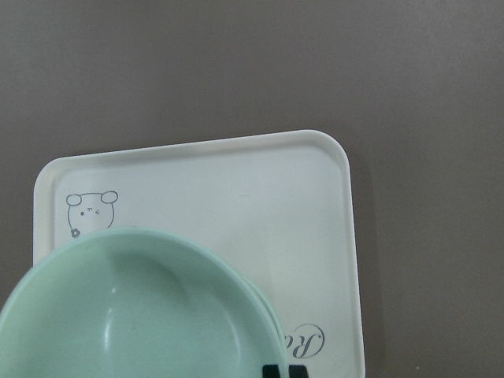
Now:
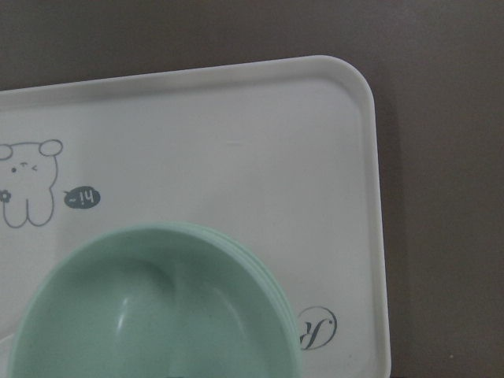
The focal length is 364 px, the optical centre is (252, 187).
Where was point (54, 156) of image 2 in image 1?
[111, 203]
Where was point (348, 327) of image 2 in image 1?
[333, 341]
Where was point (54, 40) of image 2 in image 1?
[112, 116]
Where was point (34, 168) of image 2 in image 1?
[96, 212]
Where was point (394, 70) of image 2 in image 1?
[366, 138]
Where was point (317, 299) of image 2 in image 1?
[309, 318]
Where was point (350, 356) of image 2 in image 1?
[334, 364]
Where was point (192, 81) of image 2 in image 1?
[213, 147]
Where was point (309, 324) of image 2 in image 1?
[302, 337]
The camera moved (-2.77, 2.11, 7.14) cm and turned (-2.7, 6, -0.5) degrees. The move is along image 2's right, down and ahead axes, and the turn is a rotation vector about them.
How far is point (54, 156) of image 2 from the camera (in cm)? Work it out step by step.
In image 1: (111, 203)
Lens distortion: small
Corrected for the turn = (111, 203) rotated by (2.7, -6, 0.5) degrees = (65, 185)
Shift in y = 185 - 156 = 29 px
Pixels from centre = 185 - 187 = -2 px
Depth = (focal length * move down - pixels from centre * move ahead) / shift = (364 * 2.11 - (-2) * 7.14) / 29 = (768.04 - (-14.28)) / 29 = 782.32 / 29 = 27.0 cm
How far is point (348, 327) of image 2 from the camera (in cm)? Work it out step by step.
In image 1: (333, 341)
Lens distortion: small
Corrected for the turn = (333, 341) rotated by (2.7, -6, 0.5) degrees = (291, 319)
Shift in x = 291 - 348 = -57 px
Pixels from centre = 291 - 252 = 39 px
Depth = (focal length * move right - pixels from centre * move ahead) / shift = (364 * (-2.77) - 39 * 7.14) / (-57) = (-1008.28 - 278.46) / (-57) = -1286.74 / (-57) = 22.6 cm
